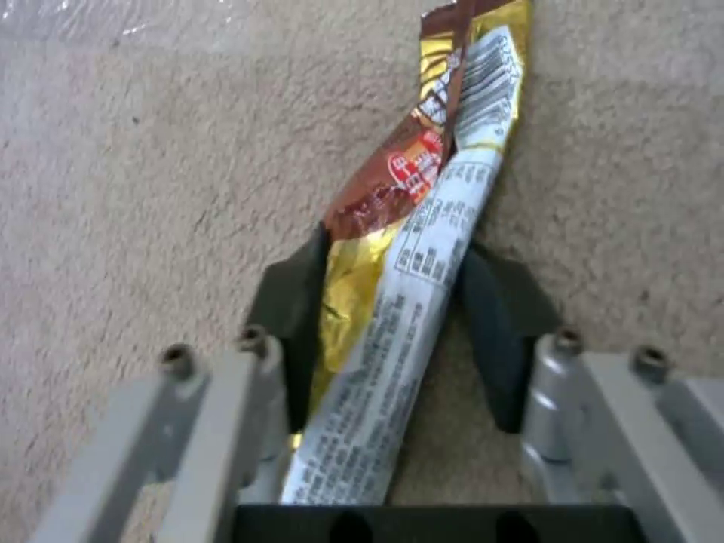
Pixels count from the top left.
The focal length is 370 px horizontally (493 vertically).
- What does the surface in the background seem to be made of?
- It looks like beige carpet with a short, rough texture.
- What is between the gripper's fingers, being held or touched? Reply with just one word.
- Wrapper
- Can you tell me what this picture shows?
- A gripper with dark pads and grey metal-looking arms is positioned around a crumpled gold, brown and white snack wrapper over a beige, textured surface.
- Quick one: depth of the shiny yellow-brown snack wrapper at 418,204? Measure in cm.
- As far as I can tell, the shiny yellow-brown snack wrapper at 418,204 is 11.6 centimetres from the camera.
